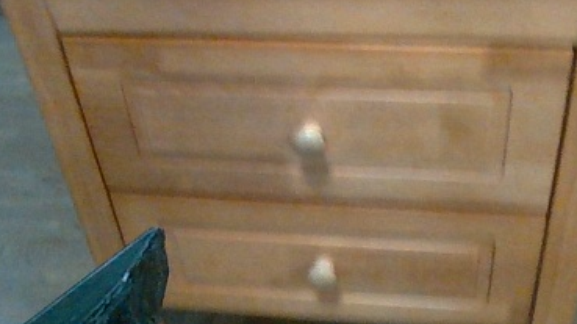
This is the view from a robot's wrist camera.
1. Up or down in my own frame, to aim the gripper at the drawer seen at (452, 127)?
down
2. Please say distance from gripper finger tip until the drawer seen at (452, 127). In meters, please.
0.367 meters
